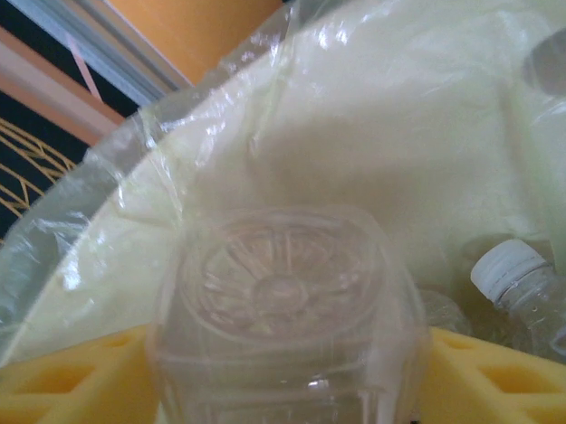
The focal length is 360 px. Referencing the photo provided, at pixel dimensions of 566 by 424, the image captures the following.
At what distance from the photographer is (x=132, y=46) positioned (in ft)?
1.101

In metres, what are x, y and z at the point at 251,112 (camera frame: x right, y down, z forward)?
(-0.010, -0.031, 0.111)

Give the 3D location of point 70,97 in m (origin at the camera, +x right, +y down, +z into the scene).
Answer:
(-0.191, -0.103, 0.319)

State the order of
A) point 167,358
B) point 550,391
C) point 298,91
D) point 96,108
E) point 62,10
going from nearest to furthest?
point 550,391, point 167,358, point 298,91, point 62,10, point 96,108

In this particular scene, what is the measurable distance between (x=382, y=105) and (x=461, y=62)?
0.92 inches

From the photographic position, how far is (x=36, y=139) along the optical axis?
29.8 centimetres

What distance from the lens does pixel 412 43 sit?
9.5cm

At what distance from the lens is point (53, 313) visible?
11.2 centimetres

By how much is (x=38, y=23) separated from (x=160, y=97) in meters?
0.115

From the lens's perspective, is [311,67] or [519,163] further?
[519,163]

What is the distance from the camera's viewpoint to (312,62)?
0.101 m

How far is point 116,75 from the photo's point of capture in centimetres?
34.3

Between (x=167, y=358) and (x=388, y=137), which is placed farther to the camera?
(x=388, y=137)

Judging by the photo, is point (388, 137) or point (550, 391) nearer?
point (550, 391)

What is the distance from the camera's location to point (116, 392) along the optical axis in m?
0.068

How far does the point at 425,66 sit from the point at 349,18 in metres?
0.026

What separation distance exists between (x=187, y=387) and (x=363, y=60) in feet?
0.314

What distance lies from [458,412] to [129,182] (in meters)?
0.106

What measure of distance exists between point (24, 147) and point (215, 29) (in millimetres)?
188

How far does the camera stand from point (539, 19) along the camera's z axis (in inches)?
3.34

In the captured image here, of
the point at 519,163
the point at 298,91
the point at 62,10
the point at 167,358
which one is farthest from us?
the point at 62,10

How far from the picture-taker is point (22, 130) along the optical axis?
29.0 cm

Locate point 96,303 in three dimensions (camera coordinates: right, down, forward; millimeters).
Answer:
(-62, 30, 118)
